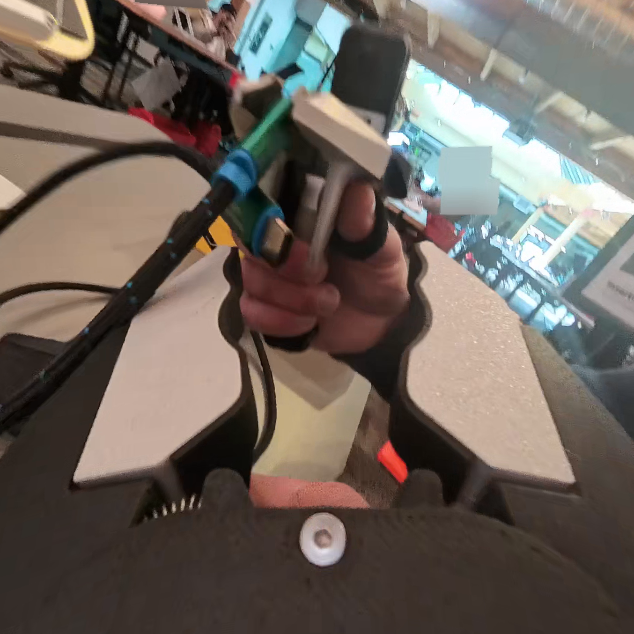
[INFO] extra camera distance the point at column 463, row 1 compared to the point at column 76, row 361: 329.4 cm
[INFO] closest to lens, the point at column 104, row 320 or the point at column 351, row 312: the point at column 104, row 320
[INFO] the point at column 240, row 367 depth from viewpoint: 8.1 cm
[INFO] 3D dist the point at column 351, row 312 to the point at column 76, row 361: 16.7 cm
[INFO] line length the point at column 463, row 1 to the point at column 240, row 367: 481.2 cm
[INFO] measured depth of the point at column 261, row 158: 10.6 cm
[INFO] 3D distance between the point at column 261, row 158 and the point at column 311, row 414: 31.7 cm
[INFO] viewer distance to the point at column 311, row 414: 39.0 cm
